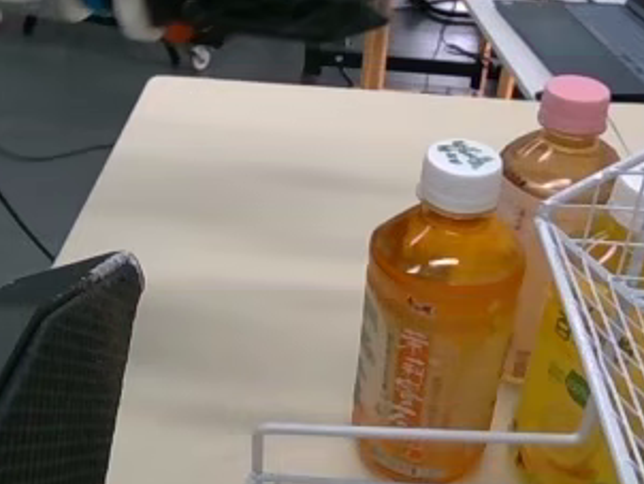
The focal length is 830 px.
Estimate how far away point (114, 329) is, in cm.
9.2
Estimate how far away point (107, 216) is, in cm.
55.6
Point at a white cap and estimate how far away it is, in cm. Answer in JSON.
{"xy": [461, 169], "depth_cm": 32.9}
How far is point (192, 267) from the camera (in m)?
0.515
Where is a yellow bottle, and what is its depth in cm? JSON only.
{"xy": [553, 472], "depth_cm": 37.6}
